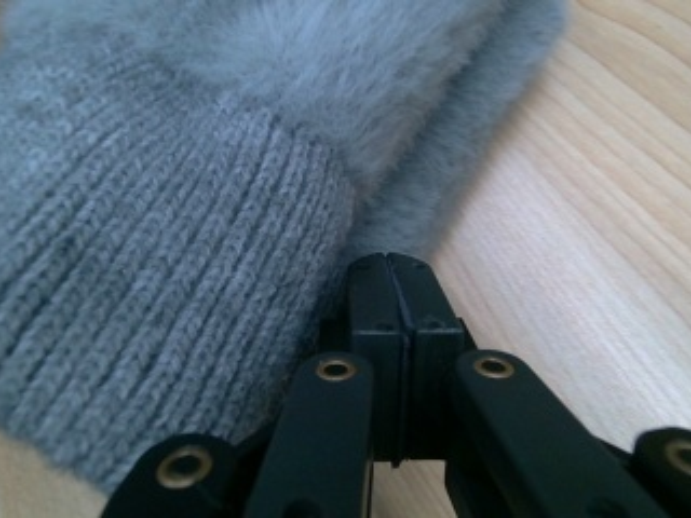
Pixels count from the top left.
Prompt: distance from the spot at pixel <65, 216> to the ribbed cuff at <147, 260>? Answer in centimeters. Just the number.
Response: 1.4

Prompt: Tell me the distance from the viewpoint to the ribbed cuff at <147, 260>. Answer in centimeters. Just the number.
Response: 7.9

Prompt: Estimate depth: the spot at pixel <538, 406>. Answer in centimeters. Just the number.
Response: 6.1

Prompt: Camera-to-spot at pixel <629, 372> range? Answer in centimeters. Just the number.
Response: 11.5

